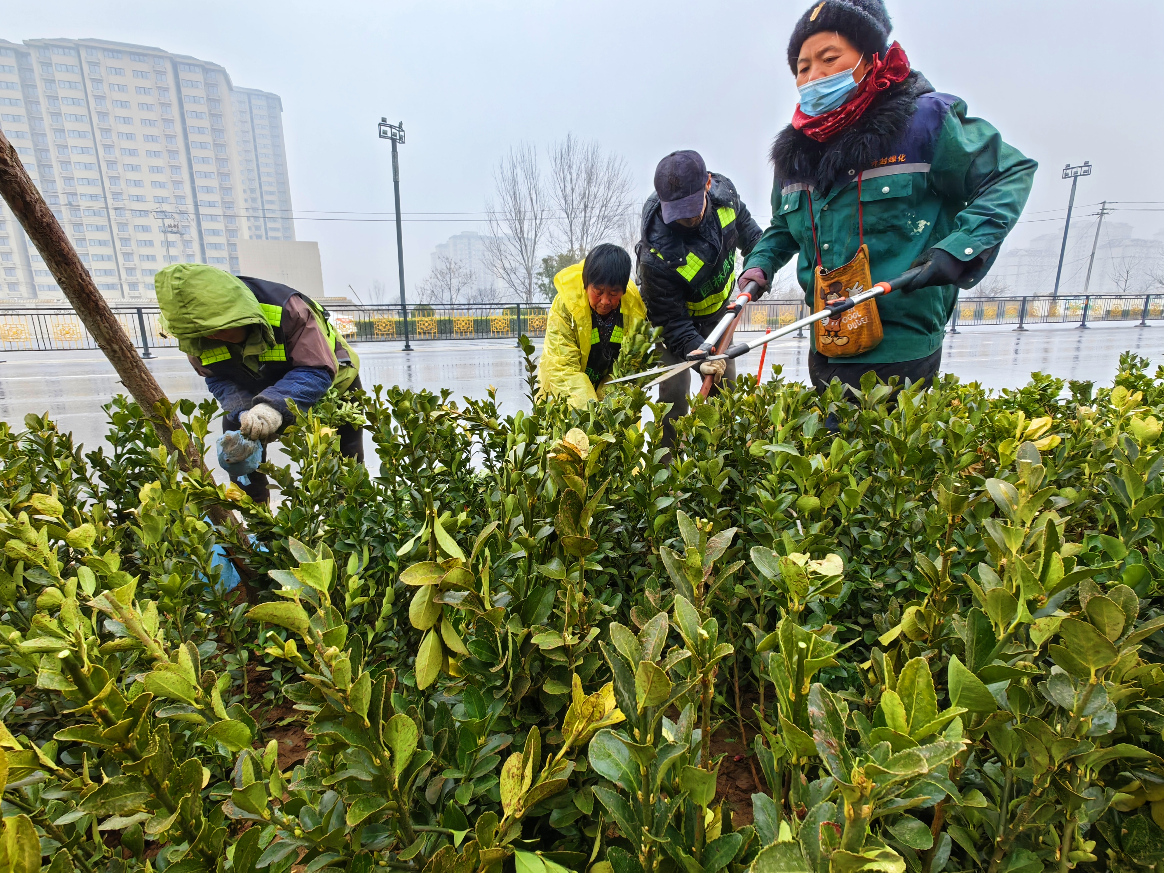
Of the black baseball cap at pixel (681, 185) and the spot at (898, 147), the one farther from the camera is the black baseball cap at pixel (681, 185).
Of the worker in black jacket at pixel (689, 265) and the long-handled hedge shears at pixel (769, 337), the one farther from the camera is the worker in black jacket.
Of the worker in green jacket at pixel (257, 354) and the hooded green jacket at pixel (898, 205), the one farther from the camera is the worker in green jacket.
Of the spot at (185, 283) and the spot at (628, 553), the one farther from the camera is the spot at (185, 283).
